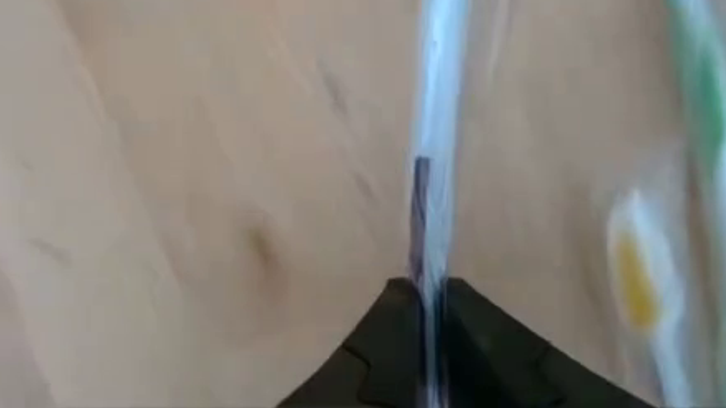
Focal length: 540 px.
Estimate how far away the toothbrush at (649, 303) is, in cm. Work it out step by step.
Physical size ≈ 1.5 cm
Edge pixels: (621, 314), (684, 292)
Size in the image = √((684 - 621)² + (314 - 292)²) = 67 px
Distance = focal length · physical size / size in the image = 540 · 1.5 / 67 = 12.1 cm
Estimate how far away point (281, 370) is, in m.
0.139
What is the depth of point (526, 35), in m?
0.134
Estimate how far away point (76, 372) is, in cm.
14.6
